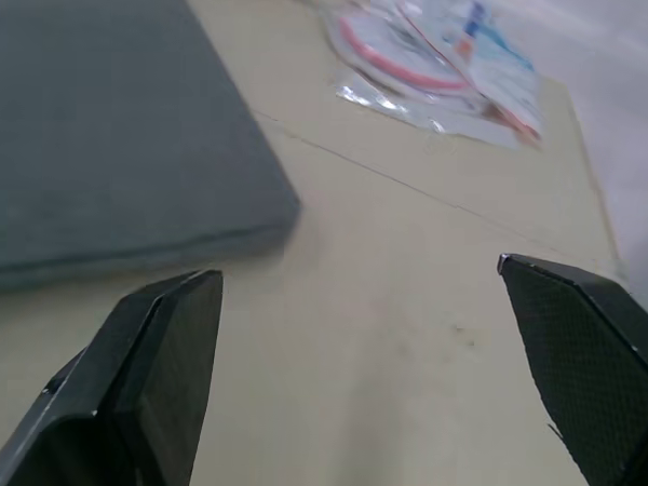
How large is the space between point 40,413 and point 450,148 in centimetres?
37.7

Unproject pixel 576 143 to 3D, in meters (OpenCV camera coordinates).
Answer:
(0.282, -0.112, 0.473)

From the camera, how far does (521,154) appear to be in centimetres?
41.5

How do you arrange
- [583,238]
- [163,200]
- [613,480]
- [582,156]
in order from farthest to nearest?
[582,156] → [583,238] → [163,200] → [613,480]

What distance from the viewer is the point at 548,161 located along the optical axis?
42.3cm

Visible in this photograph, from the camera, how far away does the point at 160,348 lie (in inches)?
2.46

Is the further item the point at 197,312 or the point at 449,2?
the point at 449,2

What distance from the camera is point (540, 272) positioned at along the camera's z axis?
84mm

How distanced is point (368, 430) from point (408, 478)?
2.4cm

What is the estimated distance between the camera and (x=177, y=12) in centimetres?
32.6

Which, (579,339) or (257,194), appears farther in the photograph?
(257,194)

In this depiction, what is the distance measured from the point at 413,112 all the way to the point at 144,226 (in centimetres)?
29.8

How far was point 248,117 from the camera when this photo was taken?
264mm

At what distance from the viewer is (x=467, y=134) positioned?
1.336ft

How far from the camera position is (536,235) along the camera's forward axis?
0.330 m

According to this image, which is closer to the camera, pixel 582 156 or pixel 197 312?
pixel 197 312

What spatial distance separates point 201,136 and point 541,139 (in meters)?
0.371

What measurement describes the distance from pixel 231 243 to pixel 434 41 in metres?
0.390

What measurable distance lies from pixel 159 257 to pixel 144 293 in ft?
0.355

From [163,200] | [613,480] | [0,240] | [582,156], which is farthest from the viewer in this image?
[582,156]

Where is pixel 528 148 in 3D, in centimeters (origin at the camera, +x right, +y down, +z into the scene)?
(20.7, -9.6, 42.9)

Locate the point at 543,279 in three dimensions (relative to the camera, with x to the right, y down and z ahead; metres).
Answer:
(0.043, 0.007, 0.082)

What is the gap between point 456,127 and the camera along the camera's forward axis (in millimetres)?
409
